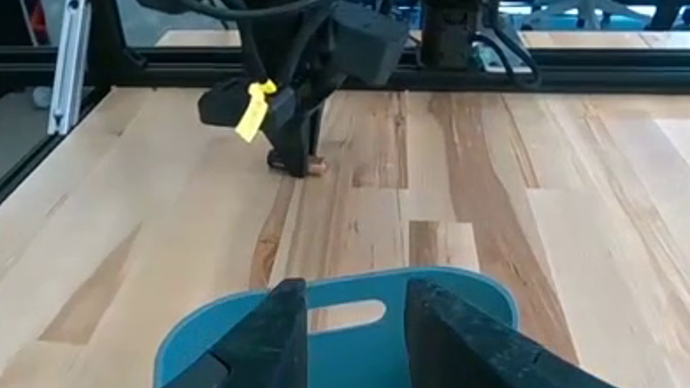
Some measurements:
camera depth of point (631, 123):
52.7 centimetres
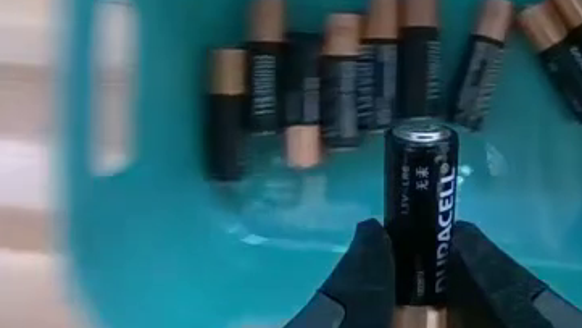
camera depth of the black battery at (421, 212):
8.7 centimetres
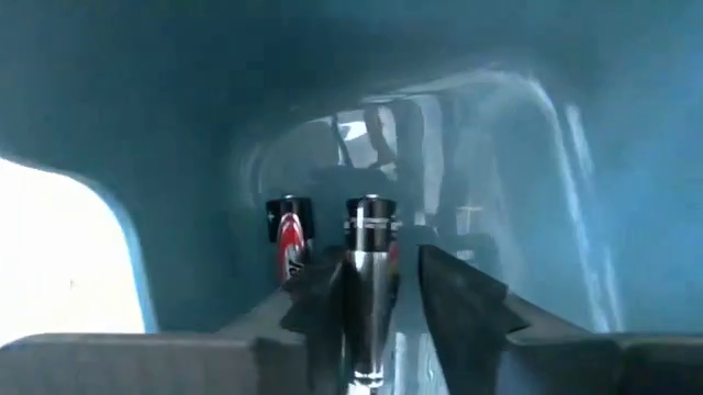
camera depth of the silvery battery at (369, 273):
9.1 centimetres
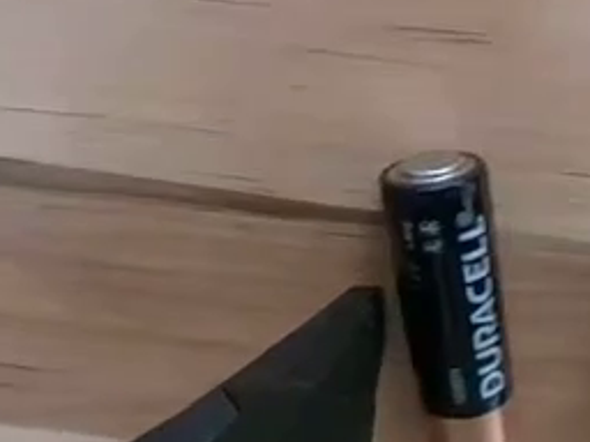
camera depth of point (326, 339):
8.8 centimetres
